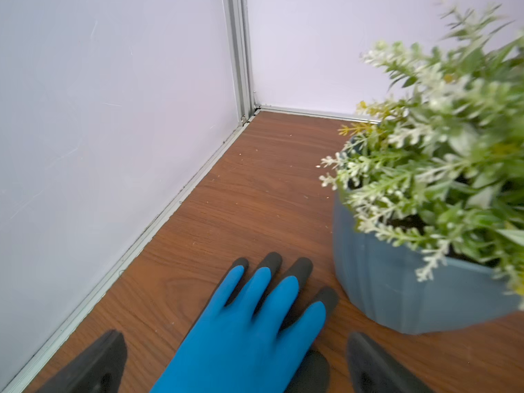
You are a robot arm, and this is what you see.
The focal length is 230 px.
Q1. To center the gripper on the blue-and-grey glove at column 251, row 302, go left or right?
A1. Confirmed: right.

Q2. Say the depth of the blue-and-grey glove at column 251, row 302.
A2. That's 20.5 centimetres.

